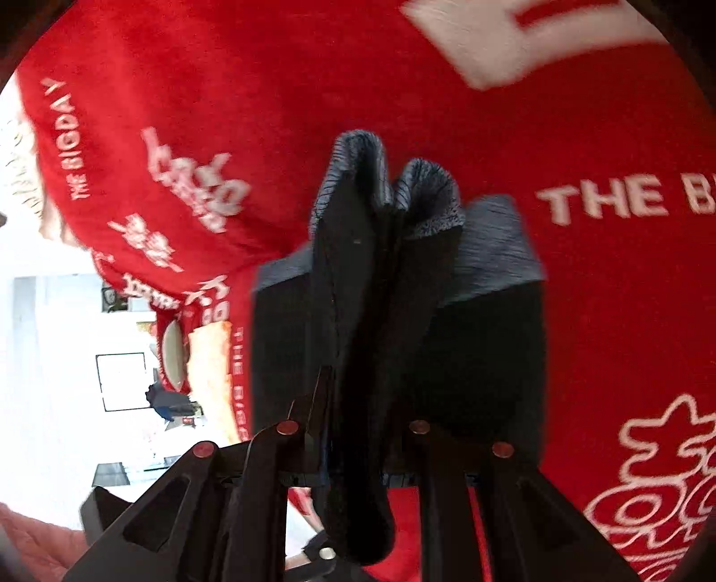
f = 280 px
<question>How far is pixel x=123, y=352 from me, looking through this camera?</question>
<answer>378.9cm</answer>
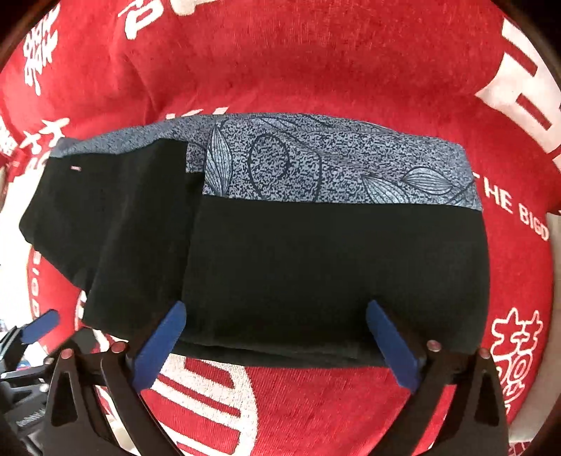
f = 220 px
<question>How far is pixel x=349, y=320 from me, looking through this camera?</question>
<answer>11.2cm</answer>
